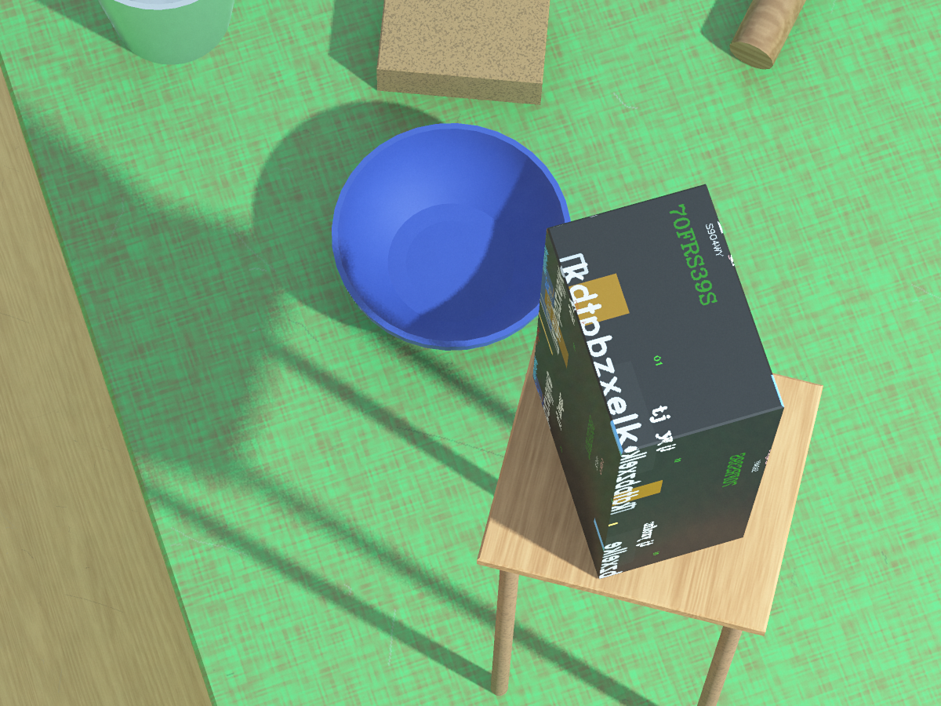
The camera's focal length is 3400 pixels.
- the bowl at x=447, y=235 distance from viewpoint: 1.7 m
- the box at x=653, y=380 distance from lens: 1.3 m
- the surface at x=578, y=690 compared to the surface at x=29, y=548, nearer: The surface at x=578, y=690
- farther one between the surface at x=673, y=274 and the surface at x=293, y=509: The surface at x=293, y=509
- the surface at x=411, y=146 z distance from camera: 1.7 m
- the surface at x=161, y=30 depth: 1.7 m
